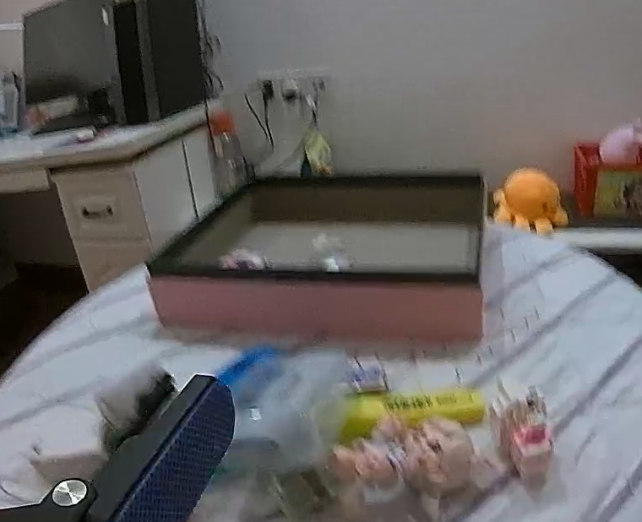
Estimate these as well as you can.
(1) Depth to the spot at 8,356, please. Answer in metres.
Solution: 1.73 m
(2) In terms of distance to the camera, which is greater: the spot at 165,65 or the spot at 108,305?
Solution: the spot at 165,65
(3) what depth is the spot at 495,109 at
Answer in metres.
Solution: 1.39 m
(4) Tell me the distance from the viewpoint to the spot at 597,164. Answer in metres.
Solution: 1.17 m
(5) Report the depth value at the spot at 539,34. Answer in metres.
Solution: 1.26 m
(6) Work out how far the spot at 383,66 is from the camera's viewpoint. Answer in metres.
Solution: 1.44 m
